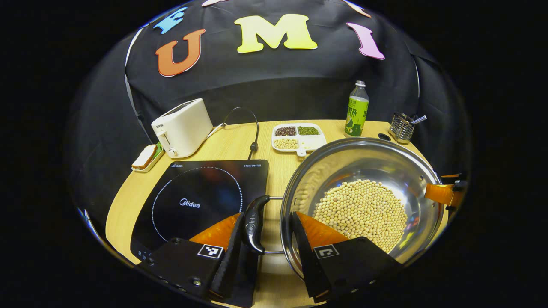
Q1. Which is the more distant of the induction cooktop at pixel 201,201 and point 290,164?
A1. Point 290,164 is deeper.

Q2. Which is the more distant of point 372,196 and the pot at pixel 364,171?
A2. The pot at pixel 364,171 is deeper.

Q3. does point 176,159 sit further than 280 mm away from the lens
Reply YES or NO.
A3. YES

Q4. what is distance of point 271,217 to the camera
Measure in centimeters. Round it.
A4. Looks like 20 cm.

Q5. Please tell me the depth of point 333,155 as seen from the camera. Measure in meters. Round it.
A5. That's 0.18 m.

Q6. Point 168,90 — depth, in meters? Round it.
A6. Around 0.44 m.

